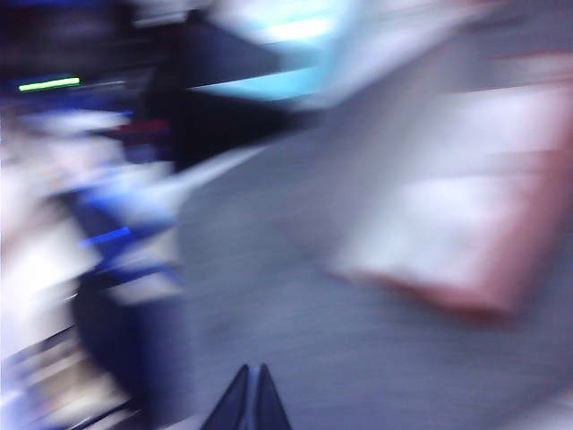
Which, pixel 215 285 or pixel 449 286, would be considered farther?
pixel 215 285

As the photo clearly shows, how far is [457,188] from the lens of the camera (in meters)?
0.25

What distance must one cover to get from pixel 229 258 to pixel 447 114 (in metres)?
0.19

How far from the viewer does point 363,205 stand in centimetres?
27.7

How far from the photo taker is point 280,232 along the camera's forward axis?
29.4 cm

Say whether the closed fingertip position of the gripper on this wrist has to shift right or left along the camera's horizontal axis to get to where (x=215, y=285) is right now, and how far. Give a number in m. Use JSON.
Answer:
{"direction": "left", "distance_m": 0.046}

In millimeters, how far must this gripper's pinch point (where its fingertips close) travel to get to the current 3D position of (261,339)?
166

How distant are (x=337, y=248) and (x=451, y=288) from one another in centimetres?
7.5

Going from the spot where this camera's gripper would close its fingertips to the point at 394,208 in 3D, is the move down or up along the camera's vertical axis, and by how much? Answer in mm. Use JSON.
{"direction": "up", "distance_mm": 41}

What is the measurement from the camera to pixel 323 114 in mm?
344

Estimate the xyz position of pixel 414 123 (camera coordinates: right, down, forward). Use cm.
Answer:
(8.9, -6.6, 29.8)

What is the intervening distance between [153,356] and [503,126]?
275 millimetres

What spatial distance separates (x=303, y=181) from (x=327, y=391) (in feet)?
0.50

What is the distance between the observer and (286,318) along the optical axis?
257mm

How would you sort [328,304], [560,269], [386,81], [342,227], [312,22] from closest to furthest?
[560,269], [328,304], [342,227], [386,81], [312,22]

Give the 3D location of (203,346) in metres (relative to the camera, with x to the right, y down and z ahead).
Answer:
(-0.058, 0.088, 0.271)

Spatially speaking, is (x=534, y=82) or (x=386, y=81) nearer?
(x=534, y=82)

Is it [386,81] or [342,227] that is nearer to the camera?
[342,227]

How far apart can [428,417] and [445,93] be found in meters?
0.22

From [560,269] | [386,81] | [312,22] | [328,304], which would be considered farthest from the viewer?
[312,22]

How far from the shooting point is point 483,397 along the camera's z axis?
0.20 metres

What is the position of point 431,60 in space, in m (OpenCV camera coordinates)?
(0.111, -0.121, 0.323)

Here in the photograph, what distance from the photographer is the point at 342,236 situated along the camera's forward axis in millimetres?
271

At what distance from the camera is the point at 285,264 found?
0.28m

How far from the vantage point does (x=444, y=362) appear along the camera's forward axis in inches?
8.21

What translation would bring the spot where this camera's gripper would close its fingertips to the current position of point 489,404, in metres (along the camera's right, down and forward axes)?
(0.102, 0.053, 0.097)
